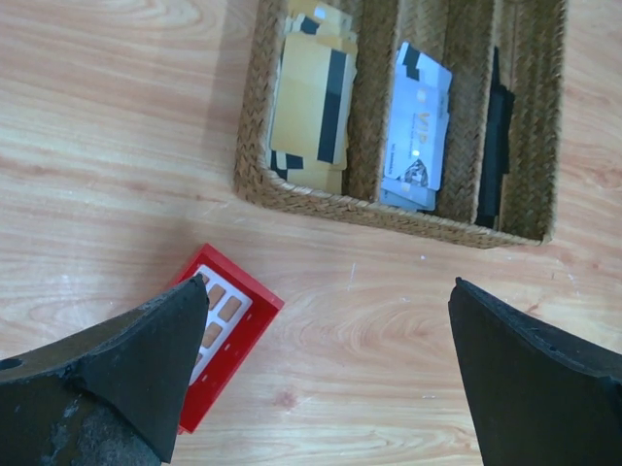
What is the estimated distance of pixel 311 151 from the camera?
30.1 cm

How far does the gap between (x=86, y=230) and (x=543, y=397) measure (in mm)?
262

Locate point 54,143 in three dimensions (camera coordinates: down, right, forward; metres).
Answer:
(-0.054, -0.154, 0.260)

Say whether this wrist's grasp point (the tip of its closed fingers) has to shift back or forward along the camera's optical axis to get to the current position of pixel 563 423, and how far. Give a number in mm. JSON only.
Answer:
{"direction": "back", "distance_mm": 74}

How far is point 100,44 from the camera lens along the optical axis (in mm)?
271

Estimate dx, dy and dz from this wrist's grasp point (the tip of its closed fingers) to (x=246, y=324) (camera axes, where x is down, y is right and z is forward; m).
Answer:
(0.043, -0.050, 0.137)

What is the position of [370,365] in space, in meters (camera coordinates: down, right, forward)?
(0.107, 0.048, 0.336)

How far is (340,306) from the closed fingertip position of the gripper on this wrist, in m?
0.183

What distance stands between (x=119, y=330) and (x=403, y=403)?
0.304 meters

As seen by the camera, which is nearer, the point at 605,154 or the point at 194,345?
the point at 194,345

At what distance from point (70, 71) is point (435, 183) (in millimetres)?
267

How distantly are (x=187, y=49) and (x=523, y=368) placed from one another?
11.25 inches

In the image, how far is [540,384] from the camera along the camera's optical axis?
8.3 cm

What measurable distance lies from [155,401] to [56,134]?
0.218 metres

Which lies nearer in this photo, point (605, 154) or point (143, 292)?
point (143, 292)

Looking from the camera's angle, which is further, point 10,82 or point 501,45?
point 501,45

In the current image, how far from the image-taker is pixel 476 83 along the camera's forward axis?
32.6cm

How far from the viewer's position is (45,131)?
0.258 m

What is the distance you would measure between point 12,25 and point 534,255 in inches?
17.82

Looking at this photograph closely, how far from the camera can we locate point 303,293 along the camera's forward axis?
317 mm

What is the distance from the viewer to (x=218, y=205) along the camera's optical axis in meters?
0.295

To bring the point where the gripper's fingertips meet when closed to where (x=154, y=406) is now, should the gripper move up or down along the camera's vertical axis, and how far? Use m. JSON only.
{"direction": "down", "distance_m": 0.024}

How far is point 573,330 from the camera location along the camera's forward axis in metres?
0.429

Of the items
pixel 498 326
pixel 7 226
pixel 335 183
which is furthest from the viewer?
pixel 335 183

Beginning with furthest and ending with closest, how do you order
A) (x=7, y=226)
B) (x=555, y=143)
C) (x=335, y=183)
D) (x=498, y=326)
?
(x=555, y=143)
(x=335, y=183)
(x=7, y=226)
(x=498, y=326)

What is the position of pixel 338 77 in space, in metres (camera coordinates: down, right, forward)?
(-0.115, 0.021, 0.309)

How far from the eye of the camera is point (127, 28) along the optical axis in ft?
0.910
